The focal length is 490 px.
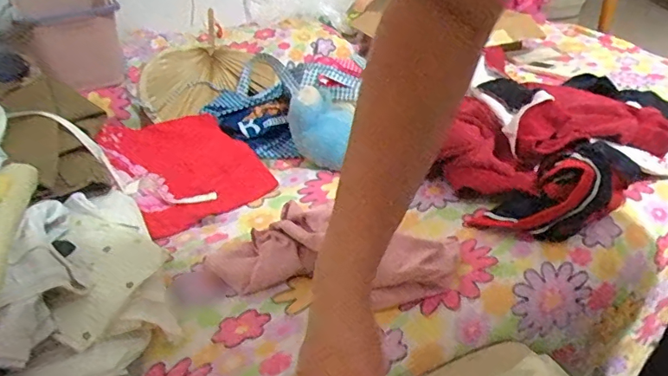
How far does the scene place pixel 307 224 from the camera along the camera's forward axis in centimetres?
67.1

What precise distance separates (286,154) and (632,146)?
0.600 m

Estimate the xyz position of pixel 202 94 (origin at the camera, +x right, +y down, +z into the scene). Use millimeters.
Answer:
(-292, -209, 1081)

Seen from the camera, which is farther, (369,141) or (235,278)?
(235,278)

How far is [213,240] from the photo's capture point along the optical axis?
0.744 m

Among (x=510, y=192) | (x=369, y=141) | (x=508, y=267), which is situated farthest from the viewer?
(x=510, y=192)

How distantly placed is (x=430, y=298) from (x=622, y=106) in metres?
0.499

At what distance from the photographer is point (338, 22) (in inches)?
54.22

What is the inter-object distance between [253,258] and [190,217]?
0.607 ft

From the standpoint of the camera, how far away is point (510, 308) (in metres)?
0.601

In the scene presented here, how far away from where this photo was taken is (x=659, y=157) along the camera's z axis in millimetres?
780

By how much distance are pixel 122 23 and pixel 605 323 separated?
1.089 m

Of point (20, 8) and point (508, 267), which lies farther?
point (20, 8)

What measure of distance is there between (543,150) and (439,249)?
306 millimetres

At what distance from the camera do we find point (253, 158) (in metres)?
0.924

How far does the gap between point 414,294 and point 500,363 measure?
0.120 m

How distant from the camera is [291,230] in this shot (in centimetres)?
65.1

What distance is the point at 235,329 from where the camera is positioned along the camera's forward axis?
582 millimetres

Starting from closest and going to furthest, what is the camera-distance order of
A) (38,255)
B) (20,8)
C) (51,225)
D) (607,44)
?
(38,255), (51,225), (20,8), (607,44)

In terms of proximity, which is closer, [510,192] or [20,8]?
[510,192]

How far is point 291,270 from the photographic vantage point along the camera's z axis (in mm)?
636

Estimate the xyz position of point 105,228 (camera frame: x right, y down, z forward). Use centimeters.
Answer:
(-28.5, 5.0, 60.6)

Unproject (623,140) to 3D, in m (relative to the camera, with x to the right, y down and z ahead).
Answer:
(0.468, -0.076, 0.786)
